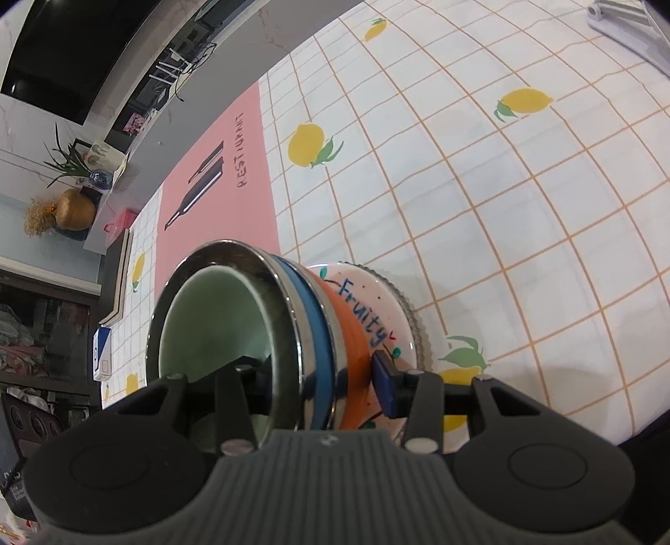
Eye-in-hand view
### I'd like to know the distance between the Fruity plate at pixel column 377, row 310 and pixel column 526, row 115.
approximately 18.7cm

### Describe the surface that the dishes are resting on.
They are on a table covered with a white, grid-lined cloth printed with yellow lemons.

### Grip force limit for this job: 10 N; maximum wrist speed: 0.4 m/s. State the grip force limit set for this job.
The grip force limit is 10 N.

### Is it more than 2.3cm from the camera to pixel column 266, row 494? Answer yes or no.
yes

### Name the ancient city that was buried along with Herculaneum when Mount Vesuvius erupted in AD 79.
The city was Pompeii.

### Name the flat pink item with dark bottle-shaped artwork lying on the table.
A pink placemat

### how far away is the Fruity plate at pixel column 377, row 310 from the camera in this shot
approximately 19.2cm

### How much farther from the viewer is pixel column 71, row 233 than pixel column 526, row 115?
approximately 166.1cm

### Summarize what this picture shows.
A black gripper is at a stack of colorful bowls and plates on a lemon-patterned tablecloth, with a pink mat and household items in the background.

